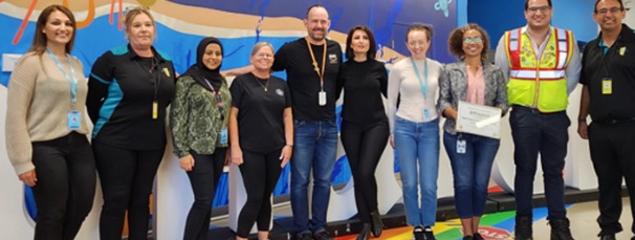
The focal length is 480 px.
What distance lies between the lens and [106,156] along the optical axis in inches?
104

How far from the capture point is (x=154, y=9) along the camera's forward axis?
13.8 ft

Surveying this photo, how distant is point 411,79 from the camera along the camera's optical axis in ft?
10.7

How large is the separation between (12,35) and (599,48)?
13.1 feet

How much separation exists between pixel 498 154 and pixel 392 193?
1332 millimetres

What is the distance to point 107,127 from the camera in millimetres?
2621

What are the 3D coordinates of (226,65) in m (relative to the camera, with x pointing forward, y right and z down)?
(4.62, -0.86, -0.52)

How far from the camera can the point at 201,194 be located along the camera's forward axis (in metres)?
2.92

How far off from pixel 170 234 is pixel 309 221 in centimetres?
96

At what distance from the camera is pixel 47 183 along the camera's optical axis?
2.43 meters

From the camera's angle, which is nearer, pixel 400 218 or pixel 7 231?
pixel 7 231

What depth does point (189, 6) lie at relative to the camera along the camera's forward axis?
4.39m

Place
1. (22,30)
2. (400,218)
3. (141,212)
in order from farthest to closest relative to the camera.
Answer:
(400,218) → (22,30) → (141,212)

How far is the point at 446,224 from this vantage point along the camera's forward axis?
4185 mm

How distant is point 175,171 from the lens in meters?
3.26

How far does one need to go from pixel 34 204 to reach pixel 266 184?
1.73 m

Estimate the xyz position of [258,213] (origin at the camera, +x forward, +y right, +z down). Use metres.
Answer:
(3.16, -0.38, 0.60)

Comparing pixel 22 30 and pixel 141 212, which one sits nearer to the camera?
pixel 141 212

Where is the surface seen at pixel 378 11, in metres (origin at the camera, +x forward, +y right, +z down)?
(6.00, 0.78, -1.37)

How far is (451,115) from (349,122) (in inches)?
27.3

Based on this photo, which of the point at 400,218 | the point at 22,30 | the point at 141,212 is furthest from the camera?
the point at 400,218

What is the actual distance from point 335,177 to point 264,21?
6.57 feet
